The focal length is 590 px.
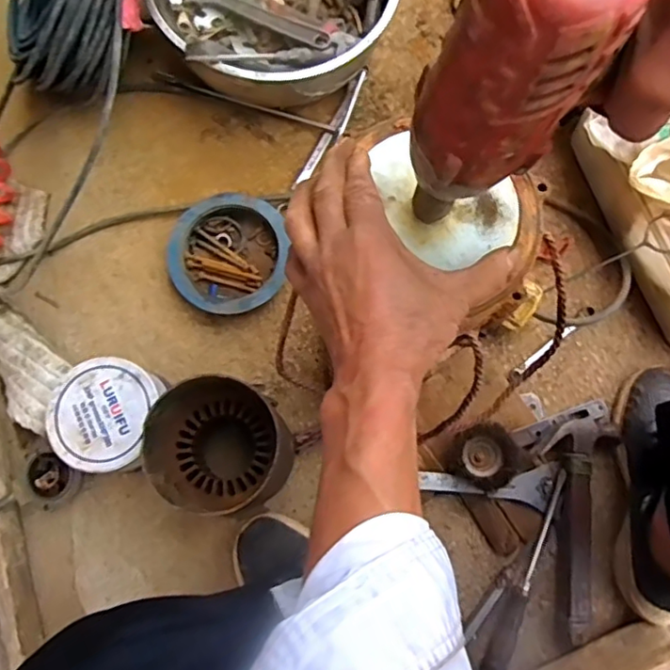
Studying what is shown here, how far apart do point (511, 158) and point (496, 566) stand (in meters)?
0.54

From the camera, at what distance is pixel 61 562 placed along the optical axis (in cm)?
66.8

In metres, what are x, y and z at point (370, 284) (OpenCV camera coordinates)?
(0.020, -0.029, 0.337)

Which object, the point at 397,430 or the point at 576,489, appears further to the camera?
the point at 576,489

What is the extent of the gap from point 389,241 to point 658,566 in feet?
1.58

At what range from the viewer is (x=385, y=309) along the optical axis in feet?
1.10

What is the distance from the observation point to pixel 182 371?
716 millimetres

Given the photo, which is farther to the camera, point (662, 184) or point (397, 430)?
point (662, 184)

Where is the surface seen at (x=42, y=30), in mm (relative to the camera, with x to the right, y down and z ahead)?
(-319, -332, 644)

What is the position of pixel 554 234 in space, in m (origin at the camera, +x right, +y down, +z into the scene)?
(0.280, -0.128, 0.752)

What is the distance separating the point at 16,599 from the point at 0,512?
96 millimetres

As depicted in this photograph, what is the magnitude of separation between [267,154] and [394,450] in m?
0.57

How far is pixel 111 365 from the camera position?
24.58 inches

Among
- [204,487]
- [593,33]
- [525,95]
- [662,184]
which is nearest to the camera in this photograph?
[593,33]

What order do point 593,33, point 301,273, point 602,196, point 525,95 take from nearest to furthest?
1. point 593,33
2. point 525,95
3. point 301,273
4. point 602,196

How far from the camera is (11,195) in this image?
76.5 cm

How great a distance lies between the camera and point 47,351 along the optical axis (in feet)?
2.26

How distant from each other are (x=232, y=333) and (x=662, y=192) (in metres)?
0.51

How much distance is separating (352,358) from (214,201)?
0.45 meters

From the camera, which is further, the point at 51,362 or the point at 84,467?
the point at 51,362

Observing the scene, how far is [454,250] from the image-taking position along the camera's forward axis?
15.03 inches

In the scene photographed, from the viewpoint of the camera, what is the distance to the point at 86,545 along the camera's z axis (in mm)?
670

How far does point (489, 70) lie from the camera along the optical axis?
209mm
